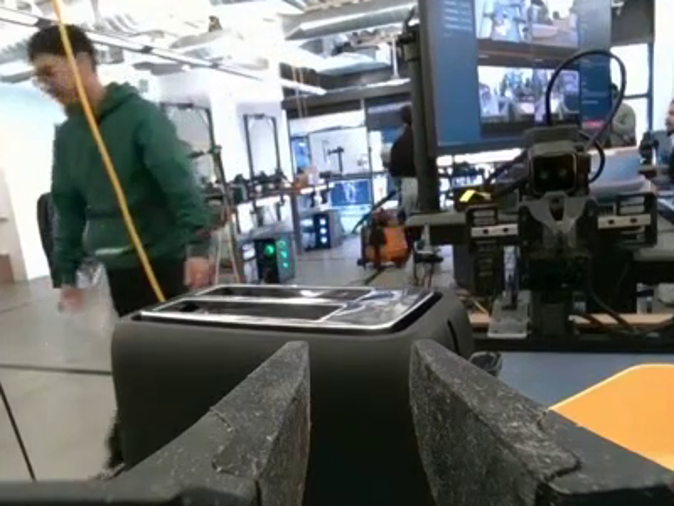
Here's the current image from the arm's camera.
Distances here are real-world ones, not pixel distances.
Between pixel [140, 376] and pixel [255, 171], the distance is 5.2 m.
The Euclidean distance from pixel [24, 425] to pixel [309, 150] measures 3.6 m.
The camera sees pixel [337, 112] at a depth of 5.4 m.
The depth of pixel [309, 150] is 5.4 m.
